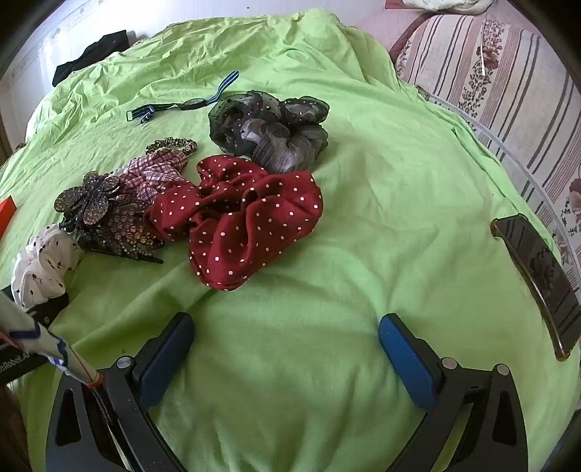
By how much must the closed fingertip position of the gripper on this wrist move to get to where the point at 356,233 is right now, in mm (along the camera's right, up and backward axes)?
(41, 47, -2)

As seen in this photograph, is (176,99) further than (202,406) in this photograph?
Yes

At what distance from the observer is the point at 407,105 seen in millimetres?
266

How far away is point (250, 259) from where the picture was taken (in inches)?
3.57

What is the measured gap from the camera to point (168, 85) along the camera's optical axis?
318 mm

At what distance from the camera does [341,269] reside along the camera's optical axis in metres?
0.12

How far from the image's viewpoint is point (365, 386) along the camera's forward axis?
0.246 ft

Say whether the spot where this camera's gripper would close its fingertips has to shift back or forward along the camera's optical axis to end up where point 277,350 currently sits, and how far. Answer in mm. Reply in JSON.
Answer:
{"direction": "back", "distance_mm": 41}

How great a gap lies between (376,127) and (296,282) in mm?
228

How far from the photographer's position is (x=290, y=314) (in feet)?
0.33

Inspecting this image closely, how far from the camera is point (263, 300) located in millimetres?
105

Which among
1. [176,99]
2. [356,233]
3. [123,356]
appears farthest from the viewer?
[176,99]

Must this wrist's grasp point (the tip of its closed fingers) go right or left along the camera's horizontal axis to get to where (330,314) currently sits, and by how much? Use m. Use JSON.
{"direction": "right", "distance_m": 0.019}

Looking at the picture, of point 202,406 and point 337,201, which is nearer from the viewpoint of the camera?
point 202,406

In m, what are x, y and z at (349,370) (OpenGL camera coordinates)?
(0.026, -0.050, -0.081)

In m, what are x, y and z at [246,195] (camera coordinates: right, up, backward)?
(-0.019, 0.025, -0.099)

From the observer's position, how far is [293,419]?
6.7 centimetres

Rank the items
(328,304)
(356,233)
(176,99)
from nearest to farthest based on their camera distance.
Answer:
(328,304) → (356,233) → (176,99)

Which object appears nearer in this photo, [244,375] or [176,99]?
[244,375]

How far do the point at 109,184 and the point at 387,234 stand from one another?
17.8cm

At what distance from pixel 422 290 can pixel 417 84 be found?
1.545 ft

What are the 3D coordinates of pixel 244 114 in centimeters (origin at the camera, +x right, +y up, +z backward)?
(-3.0, 9.5, -13.4)

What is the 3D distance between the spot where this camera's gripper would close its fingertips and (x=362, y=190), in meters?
0.10

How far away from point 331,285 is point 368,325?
28mm

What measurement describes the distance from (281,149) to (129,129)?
0.967 feet

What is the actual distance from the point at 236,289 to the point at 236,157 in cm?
8.4

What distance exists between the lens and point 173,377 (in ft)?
0.24
